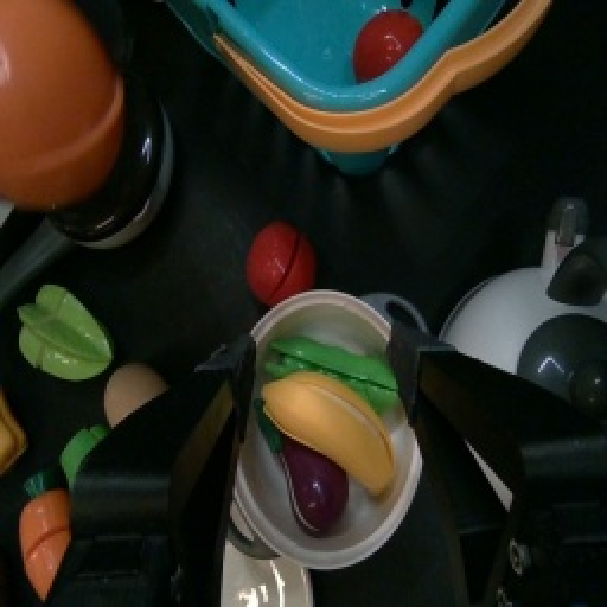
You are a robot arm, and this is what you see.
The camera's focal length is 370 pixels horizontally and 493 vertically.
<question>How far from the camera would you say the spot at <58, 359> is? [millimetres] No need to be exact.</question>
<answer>Close to 285 mm.</answer>
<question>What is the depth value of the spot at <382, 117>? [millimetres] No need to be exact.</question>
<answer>Around 193 mm.</answer>
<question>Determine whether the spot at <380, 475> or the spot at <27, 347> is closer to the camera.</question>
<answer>The spot at <380, 475> is closer to the camera.</answer>
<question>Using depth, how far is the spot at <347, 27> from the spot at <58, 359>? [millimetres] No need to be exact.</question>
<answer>It comes to 311 mm.</answer>
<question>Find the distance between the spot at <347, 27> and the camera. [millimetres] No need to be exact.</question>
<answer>It's 317 mm away.</answer>
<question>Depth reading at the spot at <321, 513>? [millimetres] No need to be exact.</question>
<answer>231 mm or so.</answer>
